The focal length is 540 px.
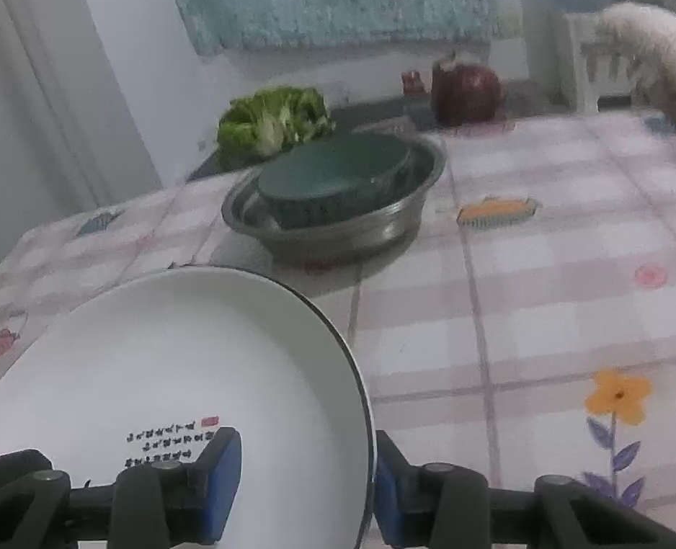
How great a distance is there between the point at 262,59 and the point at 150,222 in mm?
1745

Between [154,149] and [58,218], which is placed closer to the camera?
[58,218]

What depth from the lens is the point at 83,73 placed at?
157.1cm

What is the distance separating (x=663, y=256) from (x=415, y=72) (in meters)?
1.790

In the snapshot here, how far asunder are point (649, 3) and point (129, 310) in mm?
831

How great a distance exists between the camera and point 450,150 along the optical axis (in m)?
0.501

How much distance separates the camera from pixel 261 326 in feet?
0.575

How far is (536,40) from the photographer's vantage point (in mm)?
1836

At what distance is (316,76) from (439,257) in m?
1.912

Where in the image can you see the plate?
[160, 380]

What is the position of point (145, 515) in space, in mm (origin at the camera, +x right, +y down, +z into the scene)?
(-29, 37, 73)

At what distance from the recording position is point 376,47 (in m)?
1.977

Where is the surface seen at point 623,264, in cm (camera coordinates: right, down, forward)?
(17.7, -0.9, 29.9)

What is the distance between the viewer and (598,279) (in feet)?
0.967

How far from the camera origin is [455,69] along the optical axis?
2.116 ft

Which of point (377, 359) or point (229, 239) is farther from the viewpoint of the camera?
point (229, 239)

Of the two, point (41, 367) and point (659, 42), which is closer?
point (41, 367)

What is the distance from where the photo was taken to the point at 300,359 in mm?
162
